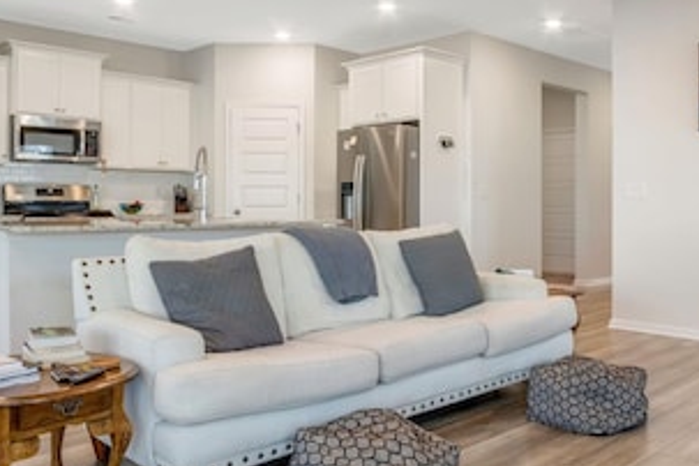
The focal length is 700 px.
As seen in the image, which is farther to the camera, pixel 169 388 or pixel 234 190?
pixel 234 190

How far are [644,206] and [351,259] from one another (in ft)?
9.26

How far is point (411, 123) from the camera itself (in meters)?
6.39

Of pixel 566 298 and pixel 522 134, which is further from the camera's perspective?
pixel 522 134

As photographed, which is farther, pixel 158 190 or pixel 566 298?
pixel 158 190

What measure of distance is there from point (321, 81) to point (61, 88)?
7.98ft

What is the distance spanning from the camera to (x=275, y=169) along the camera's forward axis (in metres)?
7.43

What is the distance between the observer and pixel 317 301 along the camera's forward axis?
345 centimetres

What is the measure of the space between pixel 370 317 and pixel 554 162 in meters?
5.65

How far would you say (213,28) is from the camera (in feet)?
22.4

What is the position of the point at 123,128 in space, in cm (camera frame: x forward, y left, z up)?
(732, 221, 107)

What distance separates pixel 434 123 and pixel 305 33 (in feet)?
5.37

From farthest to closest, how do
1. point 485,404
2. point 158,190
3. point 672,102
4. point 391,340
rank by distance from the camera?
point 158,190, point 672,102, point 485,404, point 391,340

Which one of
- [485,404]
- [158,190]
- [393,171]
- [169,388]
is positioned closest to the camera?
[169,388]

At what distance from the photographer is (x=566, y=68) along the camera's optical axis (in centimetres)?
752

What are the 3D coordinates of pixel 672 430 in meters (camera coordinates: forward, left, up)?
(3.05, -1.48, -0.90)

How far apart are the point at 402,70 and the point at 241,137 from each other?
6.40 ft

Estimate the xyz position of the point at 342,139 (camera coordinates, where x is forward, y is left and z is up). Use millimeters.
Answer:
(7166, 42, 966)

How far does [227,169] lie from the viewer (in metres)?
7.46

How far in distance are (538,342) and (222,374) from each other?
1894mm

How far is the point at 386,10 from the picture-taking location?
5931 millimetres

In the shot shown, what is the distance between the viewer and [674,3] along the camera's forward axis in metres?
4.89

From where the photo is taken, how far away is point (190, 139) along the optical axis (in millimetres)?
7741
